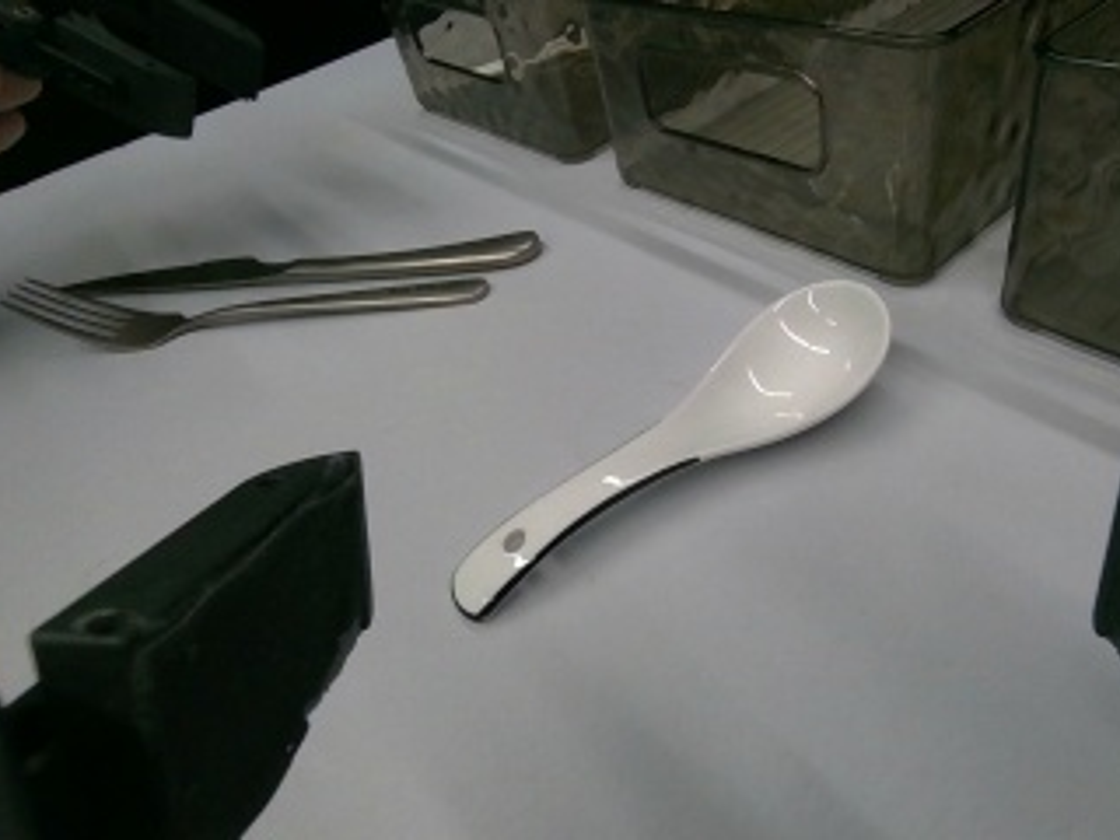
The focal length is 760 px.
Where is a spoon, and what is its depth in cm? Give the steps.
Pixel: (799, 358)
Opposite edges: (466, 611), (881, 300)
Size in the image = sqrt((881 - 466)^2 + (611 - 300)^2) = 519 px
Actual size ≈ 13.4 cm
Depth = focal length * actual size / size in the image = 760 * 13.4 / 519 = 19.6 cm
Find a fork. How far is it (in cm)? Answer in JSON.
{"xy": [110, 323], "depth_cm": 31.1}
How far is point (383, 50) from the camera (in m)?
0.541
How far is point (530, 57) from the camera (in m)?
0.323
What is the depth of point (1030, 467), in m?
0.184
